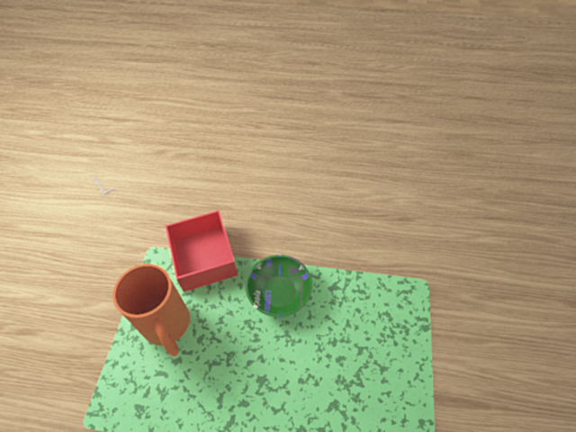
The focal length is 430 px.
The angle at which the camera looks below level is 56°.
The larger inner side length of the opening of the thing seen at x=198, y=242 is 86 mm.
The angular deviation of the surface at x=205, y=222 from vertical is 0°.
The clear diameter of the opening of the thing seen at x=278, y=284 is 85 mm.
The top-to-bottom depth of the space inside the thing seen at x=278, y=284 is 23 mm.
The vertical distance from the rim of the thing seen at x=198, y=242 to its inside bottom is 41 mm.
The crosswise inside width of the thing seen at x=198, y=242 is 76 mm.
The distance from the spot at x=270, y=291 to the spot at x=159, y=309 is 166 mm.
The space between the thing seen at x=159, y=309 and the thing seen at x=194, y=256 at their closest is 12 mm.
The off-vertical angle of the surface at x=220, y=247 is 90°.
